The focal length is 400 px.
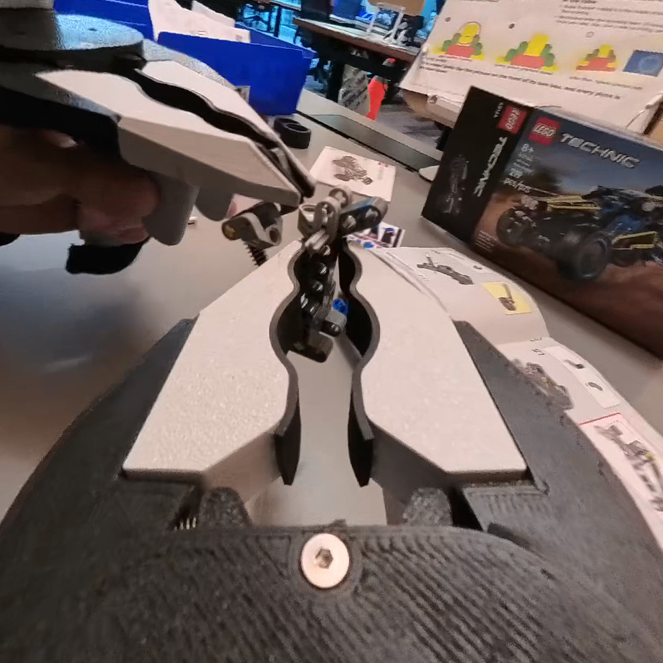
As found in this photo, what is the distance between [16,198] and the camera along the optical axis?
0.180 meters

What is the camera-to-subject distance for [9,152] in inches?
6.47

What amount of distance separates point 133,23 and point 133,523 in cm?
77.4

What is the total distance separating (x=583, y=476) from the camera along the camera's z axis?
67 millimetres

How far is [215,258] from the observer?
299 mm

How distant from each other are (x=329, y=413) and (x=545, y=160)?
291mm

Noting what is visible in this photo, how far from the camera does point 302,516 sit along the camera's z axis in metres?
0.181

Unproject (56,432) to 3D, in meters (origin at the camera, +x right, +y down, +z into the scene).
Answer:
(-0.119, 0.041, 0.179)

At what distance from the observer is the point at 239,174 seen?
0.132 meters

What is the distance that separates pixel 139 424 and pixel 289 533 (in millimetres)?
33

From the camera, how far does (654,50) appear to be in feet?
1.228

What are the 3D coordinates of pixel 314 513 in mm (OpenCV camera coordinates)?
(-8, 74, 183)

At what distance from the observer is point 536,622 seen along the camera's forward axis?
50 mm

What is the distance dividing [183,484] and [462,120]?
0.414 metres

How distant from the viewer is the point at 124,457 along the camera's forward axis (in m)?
0.068

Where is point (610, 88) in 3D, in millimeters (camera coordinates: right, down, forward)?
(287, -254, 393)
